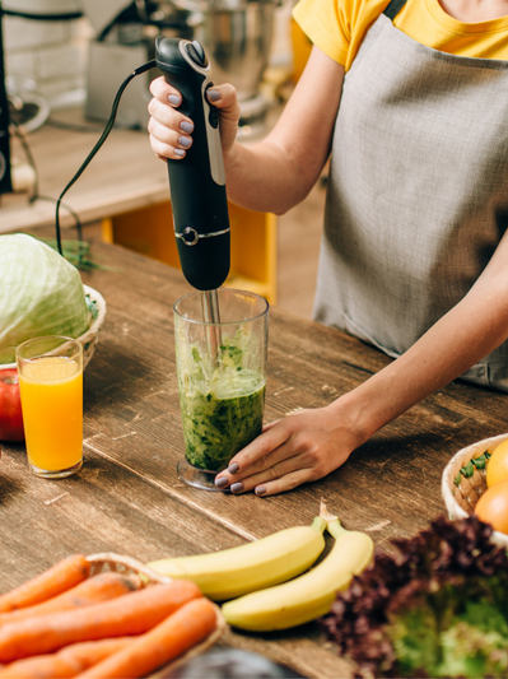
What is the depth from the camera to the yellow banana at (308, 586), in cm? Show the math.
Edge pixels: (335, 515), (232, 626)
Real span across the view ≈ 13.7 cm
Span in the image = √((335 − 232)² + (626 − 515)²) = 151 px
Focal length ≈ 740 px
Depth = focal length × real span / span in the image = 740 × 13.7 / 151 = 67.1 cm
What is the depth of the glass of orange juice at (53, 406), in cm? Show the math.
Edge pixels: (49, 335), (49, 477)
Real span across the view ≈ 16.8 cm
Span in the image = 477 − 335 = 142 px
Depth = focal length × real span / span in the image = 740 × 16.8 / 142 = 87.5 cm
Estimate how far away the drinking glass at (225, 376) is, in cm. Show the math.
Edge pixels: (221, 287), (221, 490)
Real span across the view ≈ 23.4 cm
Span in the image = 490 − 287 = 203 px
Depth = focal length × real span / span in the image = 740 × 23.4 / 203 = 85.3 cm
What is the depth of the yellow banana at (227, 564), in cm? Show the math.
Edge pixels: (153, 570), (326, 523)
Real span across the view ≈ 17.1 cm
Span in the image = √((326 − 153)² + (570 − 523)²) = 179 px
Depth = focal length × real span / span in the image = 740 × 17.1 / 179 = 70.7 cm
